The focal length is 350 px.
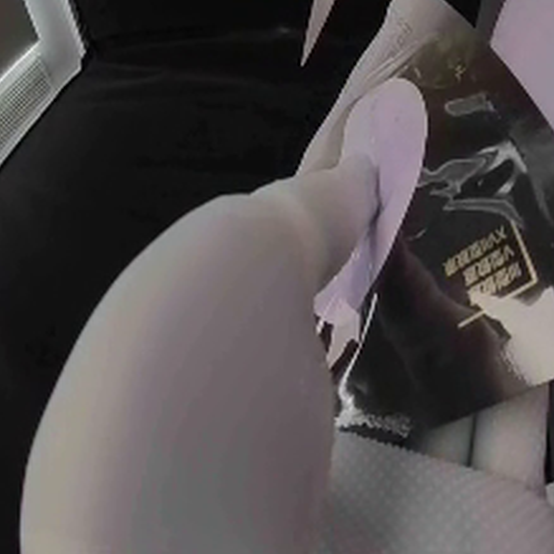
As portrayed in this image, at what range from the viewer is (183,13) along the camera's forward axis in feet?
4.07

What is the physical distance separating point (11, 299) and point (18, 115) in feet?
2.66

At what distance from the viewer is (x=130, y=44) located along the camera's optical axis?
4.605 feet

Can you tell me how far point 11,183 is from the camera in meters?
1.10

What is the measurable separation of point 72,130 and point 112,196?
48.8 cm

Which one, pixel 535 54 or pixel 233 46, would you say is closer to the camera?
pixel 535 54

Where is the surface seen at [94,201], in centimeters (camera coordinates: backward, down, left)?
(-97.2, -18.7, 56.8)

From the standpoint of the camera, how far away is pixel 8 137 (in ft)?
3.88

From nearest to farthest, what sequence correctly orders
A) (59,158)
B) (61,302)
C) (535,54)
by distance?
(535,54) < (61,302) < (59,158)

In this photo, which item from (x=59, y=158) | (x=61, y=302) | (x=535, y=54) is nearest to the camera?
(x=535, y=54)

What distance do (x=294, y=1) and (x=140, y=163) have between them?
0.73 m

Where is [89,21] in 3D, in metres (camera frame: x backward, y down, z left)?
(-1.363, -1.005, 0.927)

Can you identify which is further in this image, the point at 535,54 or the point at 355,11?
the point at 355,11

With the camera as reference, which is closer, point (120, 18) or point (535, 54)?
point (535, 54)

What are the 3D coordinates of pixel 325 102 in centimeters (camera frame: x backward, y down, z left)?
(-99.2, -42.8, -14.7)

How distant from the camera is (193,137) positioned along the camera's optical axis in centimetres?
102.6

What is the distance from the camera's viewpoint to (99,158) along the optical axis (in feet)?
3.51

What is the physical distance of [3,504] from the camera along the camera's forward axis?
1.893 feet

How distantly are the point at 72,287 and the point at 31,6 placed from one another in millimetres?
1135

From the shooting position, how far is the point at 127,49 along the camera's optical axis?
1.40 m

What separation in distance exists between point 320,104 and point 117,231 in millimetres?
670

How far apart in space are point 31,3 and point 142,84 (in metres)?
0.65

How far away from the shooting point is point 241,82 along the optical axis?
112.5 centimetres
